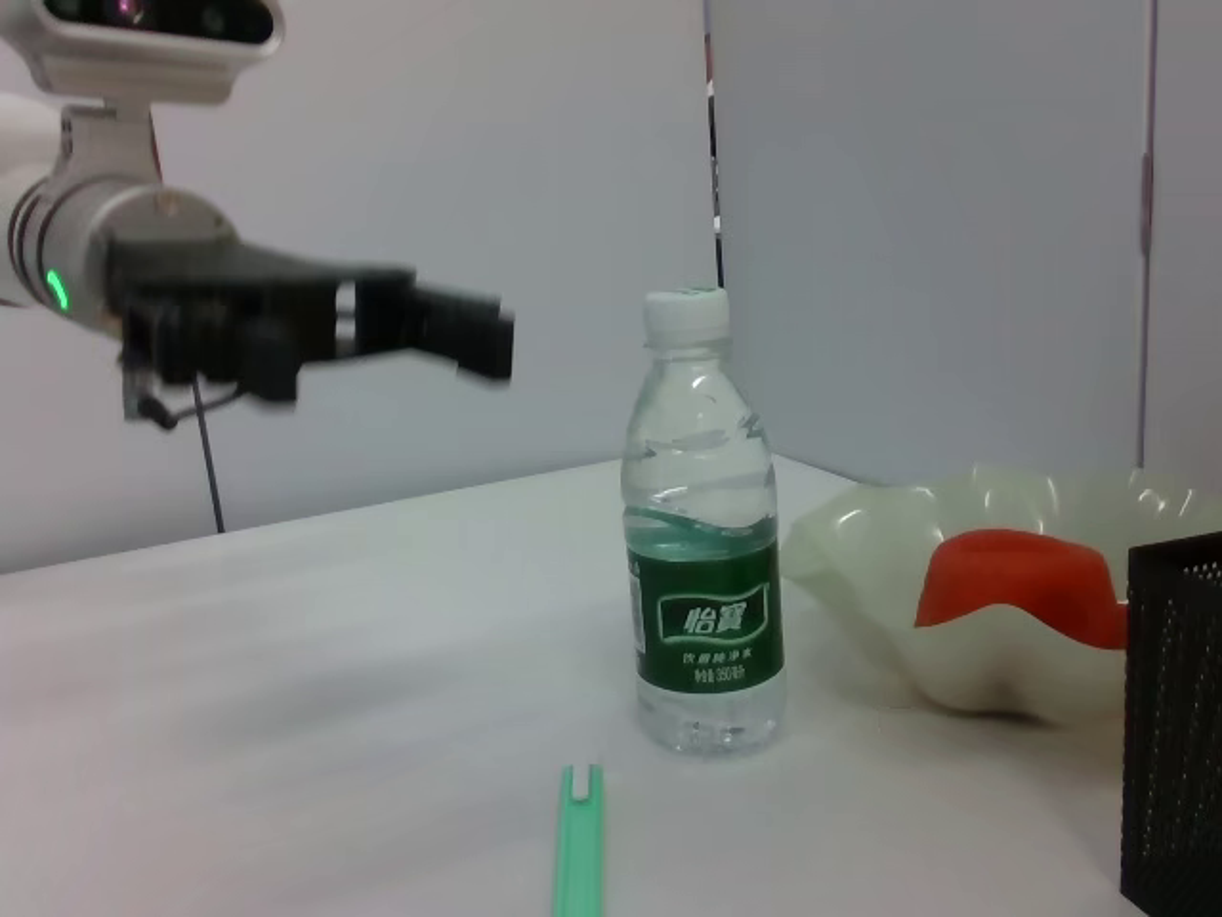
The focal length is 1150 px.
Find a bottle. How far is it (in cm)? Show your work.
Pixel: (707, 554)
Opposite edges: (686, 291), (714, 752)
Apparent size = √((714 − 686)² + (752 − 291)²) = 462 px
Physical size ≈ 17.7 cm
Depth = focal length × physical size ÷ apparent size = 1150 × 17.7 ÷ 462 = 44.1 cm
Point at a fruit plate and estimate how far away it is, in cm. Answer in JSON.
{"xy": [869, 562], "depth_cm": 57.3}
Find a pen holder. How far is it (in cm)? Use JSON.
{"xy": [1175, 726], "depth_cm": 31.6}
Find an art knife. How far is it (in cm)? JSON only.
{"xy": [577, 862], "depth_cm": 37.4}
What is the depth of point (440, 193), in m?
0.828
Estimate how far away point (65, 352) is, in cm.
76.6
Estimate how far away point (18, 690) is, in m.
0.563
